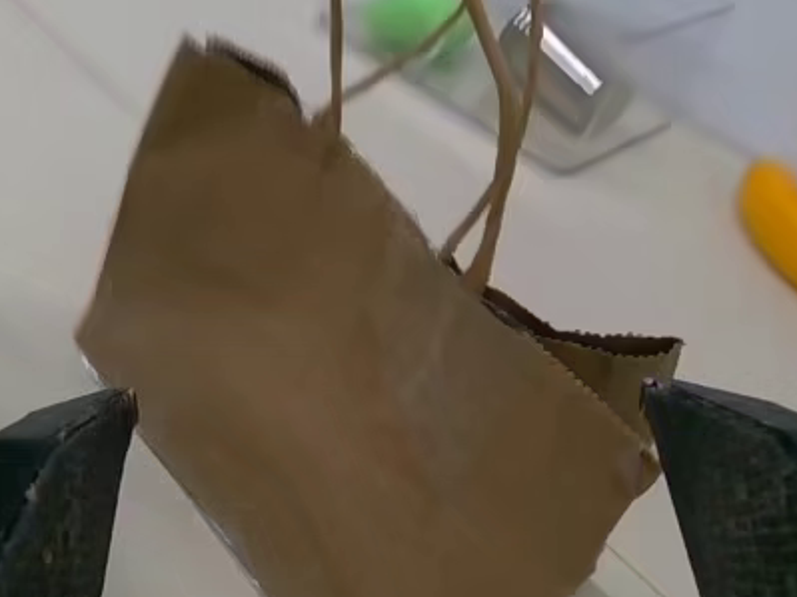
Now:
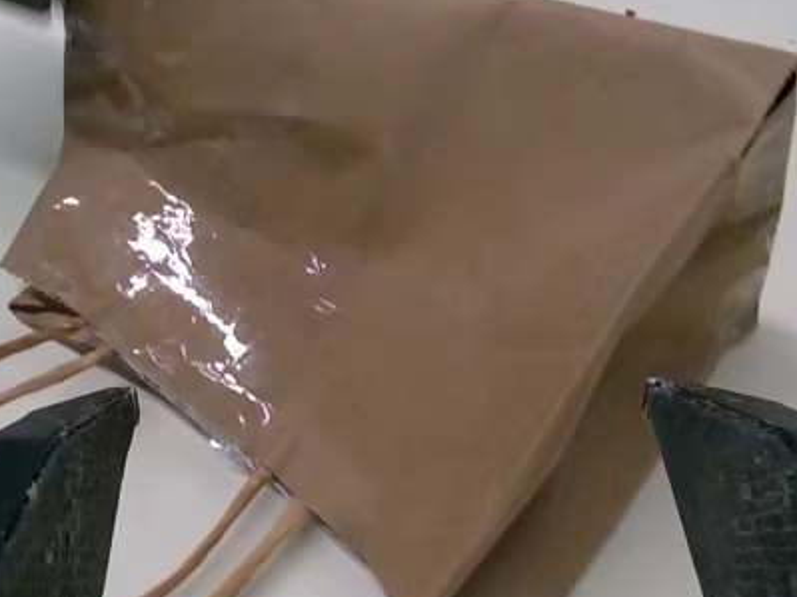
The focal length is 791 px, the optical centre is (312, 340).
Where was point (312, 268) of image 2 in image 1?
hidden
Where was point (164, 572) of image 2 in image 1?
out of view
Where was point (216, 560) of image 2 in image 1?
out of view
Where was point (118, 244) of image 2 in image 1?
moved
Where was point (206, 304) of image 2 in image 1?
out of view
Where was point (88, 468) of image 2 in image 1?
on the gripper
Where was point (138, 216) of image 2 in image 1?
moved
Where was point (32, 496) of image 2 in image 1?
on the gripper
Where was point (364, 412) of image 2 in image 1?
out of view
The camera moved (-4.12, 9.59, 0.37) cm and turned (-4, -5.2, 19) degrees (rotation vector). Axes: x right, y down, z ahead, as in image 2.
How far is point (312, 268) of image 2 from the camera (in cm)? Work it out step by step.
Match in image 1: hidden, so can't triangulate
Depth by eye ≈ 22.3 cm
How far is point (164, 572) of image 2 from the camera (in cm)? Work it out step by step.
Match in image 1: out of view, so can't triangulate
Depth by eye ≈ 18.9 cm
